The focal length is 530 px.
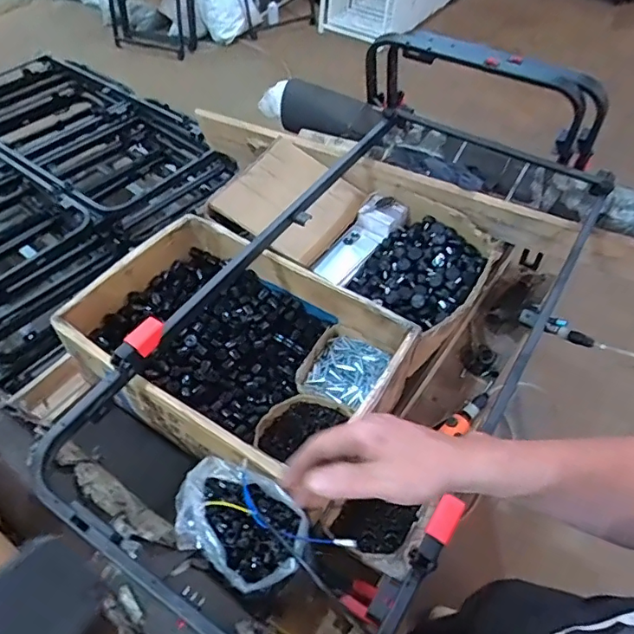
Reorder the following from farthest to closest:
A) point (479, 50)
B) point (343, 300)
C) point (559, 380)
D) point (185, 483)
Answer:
point (559, 380), point (479, 50), point (343, 300), point (185, 483)

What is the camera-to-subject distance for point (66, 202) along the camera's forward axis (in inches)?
61.27

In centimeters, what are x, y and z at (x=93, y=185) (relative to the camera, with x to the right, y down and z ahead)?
(-100.9, -59.3, 239.7)

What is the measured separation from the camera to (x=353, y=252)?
1134 millimetres

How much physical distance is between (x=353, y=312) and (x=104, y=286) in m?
0.447

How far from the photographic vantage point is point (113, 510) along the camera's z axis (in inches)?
26.02

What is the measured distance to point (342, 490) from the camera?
43.7 centimetres

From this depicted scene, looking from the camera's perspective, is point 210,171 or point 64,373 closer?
point 64,373

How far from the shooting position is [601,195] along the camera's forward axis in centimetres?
102.6

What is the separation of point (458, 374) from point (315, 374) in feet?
1.006

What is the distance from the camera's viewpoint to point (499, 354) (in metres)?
1.078

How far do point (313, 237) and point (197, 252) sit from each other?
0.800 ft

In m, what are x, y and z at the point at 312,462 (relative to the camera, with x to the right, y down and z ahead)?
(-0.004, 0.128, 0.467)

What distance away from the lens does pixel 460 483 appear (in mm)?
438

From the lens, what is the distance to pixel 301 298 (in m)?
1.010

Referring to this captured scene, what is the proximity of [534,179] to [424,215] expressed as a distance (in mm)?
230

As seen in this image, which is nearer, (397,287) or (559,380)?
(397,287)

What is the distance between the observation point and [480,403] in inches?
37.99

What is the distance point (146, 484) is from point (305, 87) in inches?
39.84

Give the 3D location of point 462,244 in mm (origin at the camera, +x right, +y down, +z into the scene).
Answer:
(300, -150, 1098)

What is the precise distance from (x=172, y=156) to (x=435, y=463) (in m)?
2.039

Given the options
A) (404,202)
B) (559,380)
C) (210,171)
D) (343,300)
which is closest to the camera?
(343,300)

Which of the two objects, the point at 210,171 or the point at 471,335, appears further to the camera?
the point at 210,171
